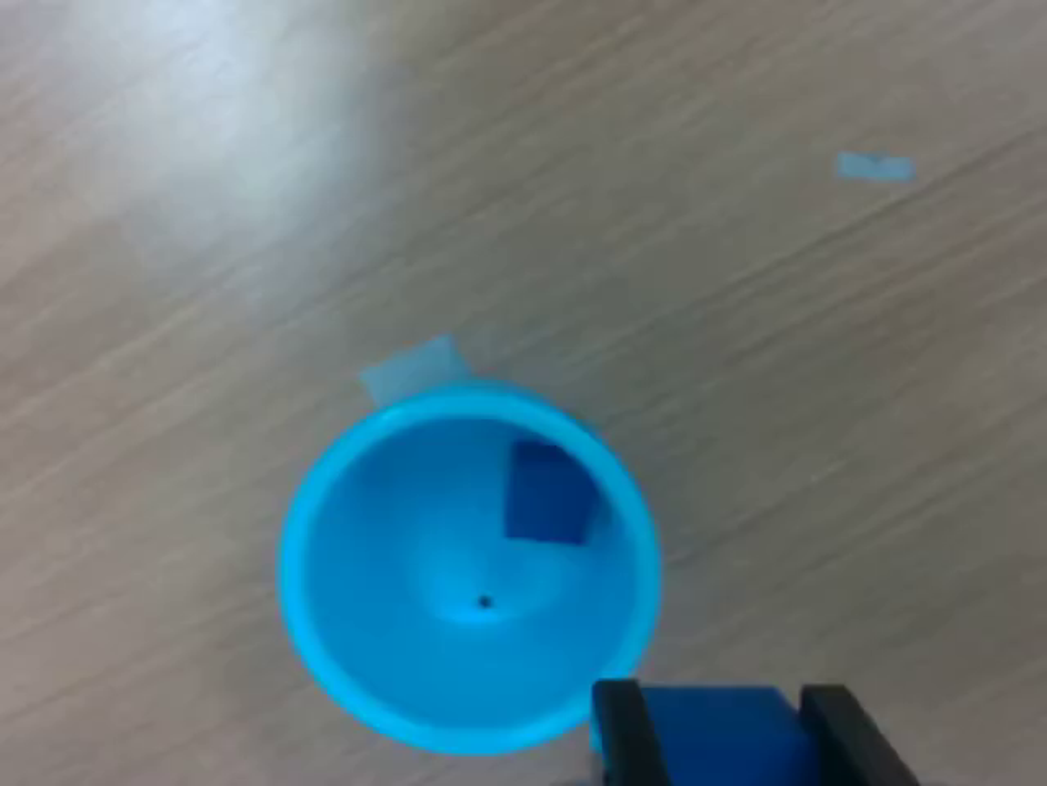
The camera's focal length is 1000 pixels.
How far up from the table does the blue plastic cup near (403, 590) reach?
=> It stands 7.9 centimeters high.
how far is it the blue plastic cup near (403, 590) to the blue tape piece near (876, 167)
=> About 20.2 centimeters apart.
